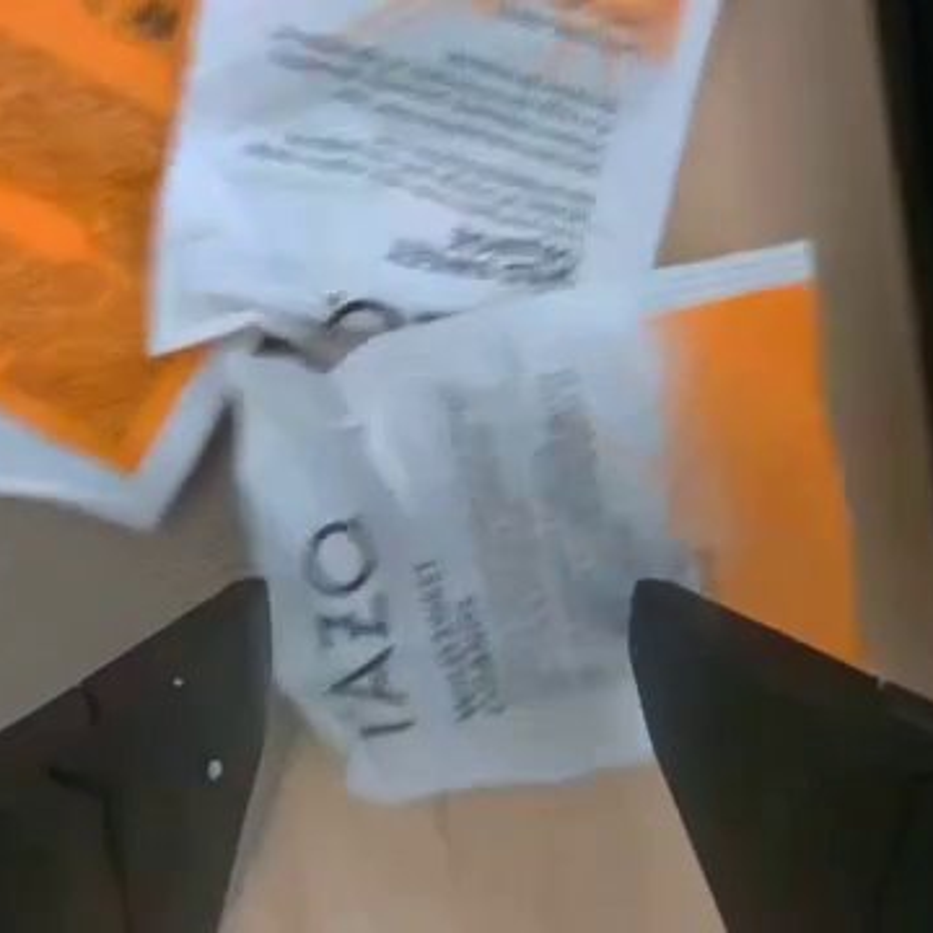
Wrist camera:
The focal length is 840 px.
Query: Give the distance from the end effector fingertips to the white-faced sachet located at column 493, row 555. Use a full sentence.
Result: The white-faced sachet located at column 493, row 555 is located 1.0 centimetres from the end effector's fingertips.
